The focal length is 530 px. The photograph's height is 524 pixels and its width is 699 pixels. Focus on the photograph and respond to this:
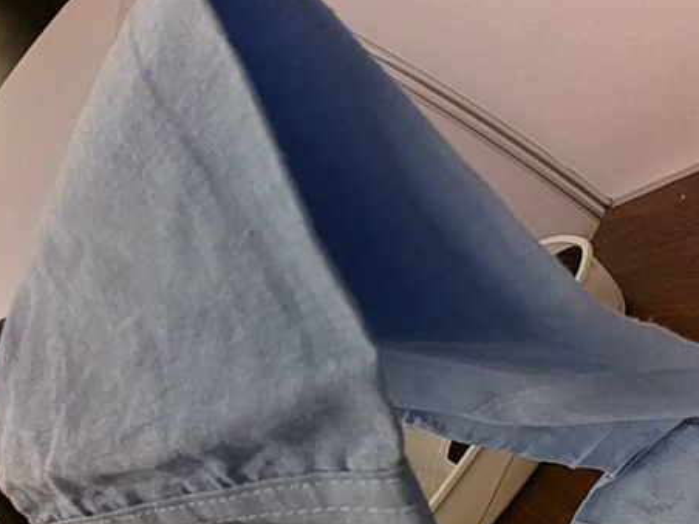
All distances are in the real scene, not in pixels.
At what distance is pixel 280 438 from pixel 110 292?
4.1cm

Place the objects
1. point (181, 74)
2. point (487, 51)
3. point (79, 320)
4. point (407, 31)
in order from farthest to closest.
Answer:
point (407, 31), point (487, 51), point (79, 320), point (181, 74)

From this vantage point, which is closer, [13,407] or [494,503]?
[13,407]

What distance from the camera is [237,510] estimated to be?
0.09m

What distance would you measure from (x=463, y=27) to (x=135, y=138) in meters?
0.60

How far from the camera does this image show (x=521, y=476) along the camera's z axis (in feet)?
1.46

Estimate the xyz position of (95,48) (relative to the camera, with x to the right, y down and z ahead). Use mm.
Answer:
(-410, -348, 735)

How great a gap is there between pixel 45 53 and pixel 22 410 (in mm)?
844

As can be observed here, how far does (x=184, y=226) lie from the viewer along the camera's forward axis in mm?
78

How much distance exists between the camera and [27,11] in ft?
5.94

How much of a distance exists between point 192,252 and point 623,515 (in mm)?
344

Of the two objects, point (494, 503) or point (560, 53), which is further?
point (560, 53)

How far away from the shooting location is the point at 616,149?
0.61 metres

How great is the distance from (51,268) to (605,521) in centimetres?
36.6

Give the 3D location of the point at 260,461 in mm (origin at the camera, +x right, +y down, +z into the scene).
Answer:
(-16, 34, 86)

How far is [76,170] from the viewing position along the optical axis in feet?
0.27

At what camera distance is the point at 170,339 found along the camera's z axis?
87mm

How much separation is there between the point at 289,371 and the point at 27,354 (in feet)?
0.25

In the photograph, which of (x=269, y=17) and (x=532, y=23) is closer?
(x=269, y=17)

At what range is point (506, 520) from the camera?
446 millimetres

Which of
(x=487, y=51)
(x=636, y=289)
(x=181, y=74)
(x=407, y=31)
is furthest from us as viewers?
(x=407, y=31)

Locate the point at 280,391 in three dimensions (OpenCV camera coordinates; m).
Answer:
(-0.011, 0.020, 0.078)

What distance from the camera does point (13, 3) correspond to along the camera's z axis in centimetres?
173.6
